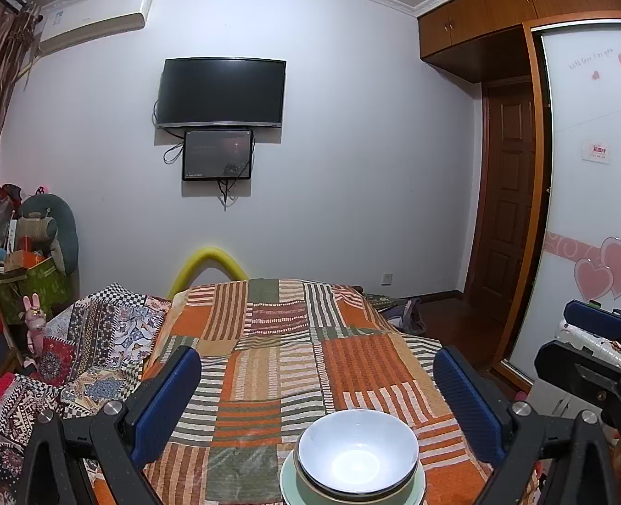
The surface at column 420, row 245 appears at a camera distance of 2145 millimeters.
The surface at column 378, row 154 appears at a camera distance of 1838 millimeters.
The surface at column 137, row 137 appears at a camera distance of 1334 millimeters.
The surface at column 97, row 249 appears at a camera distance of 1396 millimeters.
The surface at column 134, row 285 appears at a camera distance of 1529 millimeters.
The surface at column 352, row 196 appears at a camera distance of 1856 millimeters.
